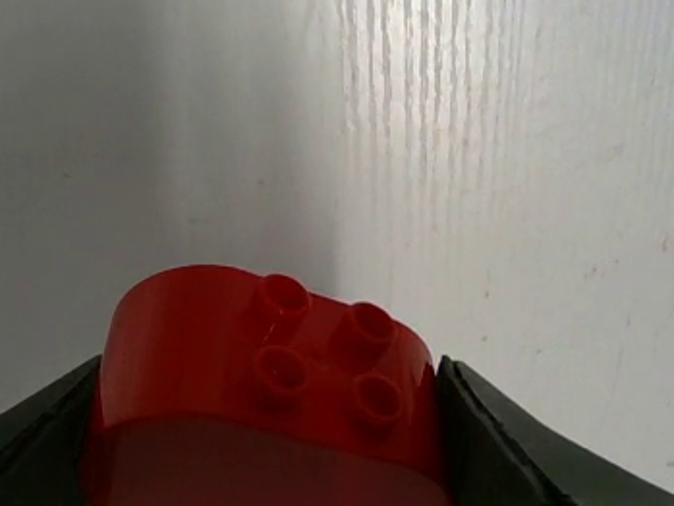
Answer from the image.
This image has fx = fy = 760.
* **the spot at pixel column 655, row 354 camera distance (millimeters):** 231
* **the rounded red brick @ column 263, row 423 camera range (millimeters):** 107
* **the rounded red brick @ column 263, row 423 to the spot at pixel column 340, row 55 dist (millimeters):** 112
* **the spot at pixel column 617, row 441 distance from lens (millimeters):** 240
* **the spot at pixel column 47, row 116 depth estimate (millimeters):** 188
